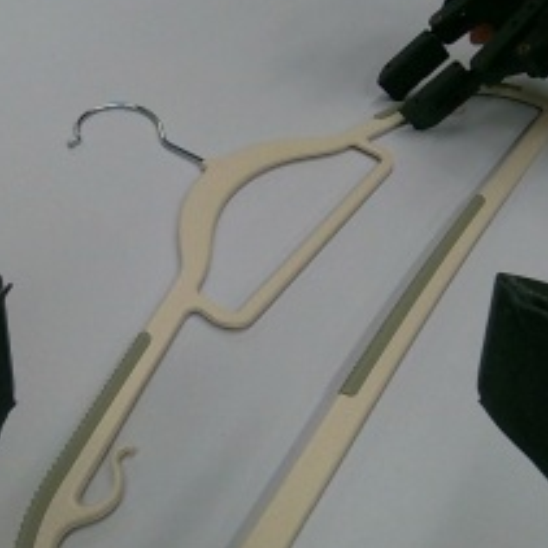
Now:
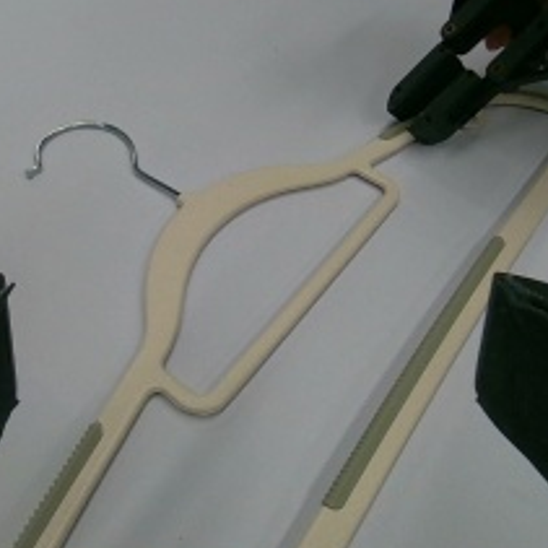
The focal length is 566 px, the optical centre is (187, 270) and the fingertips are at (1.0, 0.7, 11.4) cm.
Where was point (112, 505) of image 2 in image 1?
[160, 395]
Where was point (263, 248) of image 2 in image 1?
[278, 203]
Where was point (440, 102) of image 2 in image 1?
[428, 86]
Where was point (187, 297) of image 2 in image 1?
[215, 239]
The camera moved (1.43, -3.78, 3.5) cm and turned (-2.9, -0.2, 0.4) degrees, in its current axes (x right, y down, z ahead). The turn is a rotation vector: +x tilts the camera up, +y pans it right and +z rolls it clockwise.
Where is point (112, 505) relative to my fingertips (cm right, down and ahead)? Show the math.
Same point in image 1: (160, 395)
Lens distortion: small
With the camera's turn undone = (160, 395) rotated by (2.9, 0.2, -0.4) degrees = (163, 365)
Shift in y = 365 - 505 = -140 px
Pixels from centre = 365 - 270 = 95 px
Depth = (focal length × move down - pixels from centre × move ahead) / shift = (566 × (-3.78) - 95 × 3.5) / (-140) = (-2139.48 - 332.5) / (-140) = -2471.98 / (-140) = 17.7 cm
Right of the camera = (x - centre x) × depth / focal length = (112 - 187) × 17.7 / 566 = -2.3 cm
Down from the camera = (y - centre y) × depth / focal length = (505 - 270) × 17.7 / 566 = 7.3 cm
Offset = (right, down, depth) - fingertips = (-2.3, 7.3, 17.7) - (1.0, 0.7, 11.4) = (-3.3, 6.6, 6.3) cm
Between the fingers? no
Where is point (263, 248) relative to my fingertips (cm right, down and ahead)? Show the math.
Same point in image 1: (278, 203)
Lens distortion: small
With the camera's turn undone = (278, 203) rotated by (2.9, 0.2, -0.4) degrees = (280, 173)
Shift in y = 173 - 248 = -75 px
Pixels from centre = 173 - 270 = -97 px
Depth = (focal length × move down - pixels from centre × move ahead) / shift = (566 × (-3.78) - (-97) × 3.5) / (-75) = (-2139.48 - (-339.5)) / (-75) = -1799.98 / (-75) = 24.0 cm
Right of the camera = (x - centre x) × depth / focal length = (263 - 187) × 24.0 / 566 = 3.2 cm
Down from the camera = (y - centre y) × depth / focal length = (248 - 270) × 24.0 / 566 = -0.9 cm
Offset = (right, down, depth) - fingertips = (3.2, -0.9, 24.0) - (1.0, 0.7, 11.4) = (2.2, -1.6, 12.6) cm
Between the fingers? no
